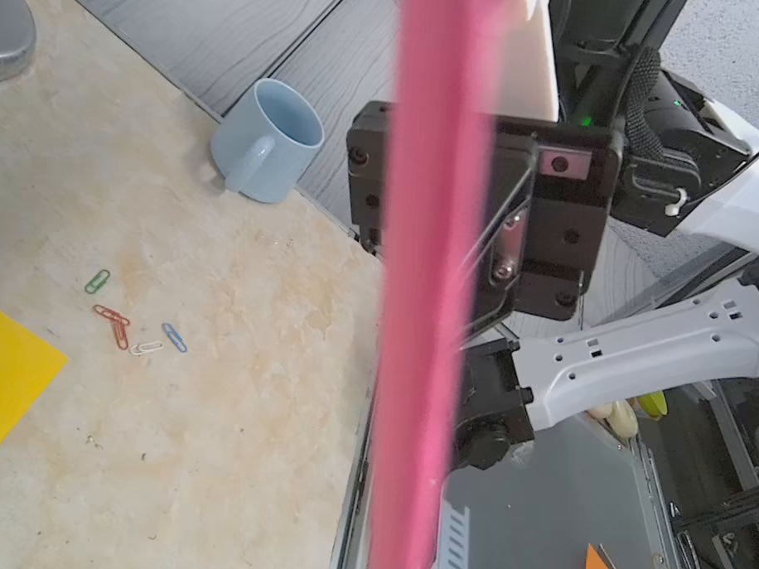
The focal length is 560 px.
the pale blue ceramic mug width across (meters) = 0.096
depth at the pale blue ceramic mug (meters) = 0.550
